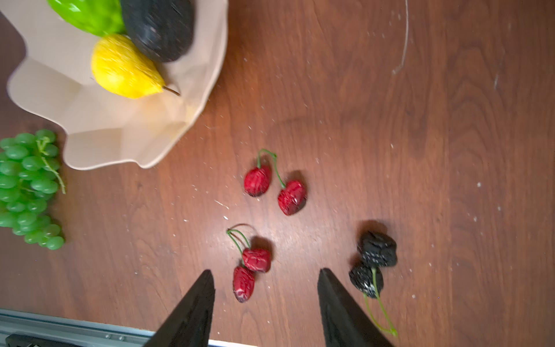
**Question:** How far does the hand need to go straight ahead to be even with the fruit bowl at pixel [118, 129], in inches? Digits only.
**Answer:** 6.0

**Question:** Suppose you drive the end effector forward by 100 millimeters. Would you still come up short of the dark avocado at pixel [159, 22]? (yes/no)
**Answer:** Yes

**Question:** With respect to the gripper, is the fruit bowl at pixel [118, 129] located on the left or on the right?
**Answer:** left

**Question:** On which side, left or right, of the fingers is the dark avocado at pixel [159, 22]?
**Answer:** left

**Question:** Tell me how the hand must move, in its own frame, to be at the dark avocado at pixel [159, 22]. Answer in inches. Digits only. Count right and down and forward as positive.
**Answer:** [-3.4, -4.6, 5.2]

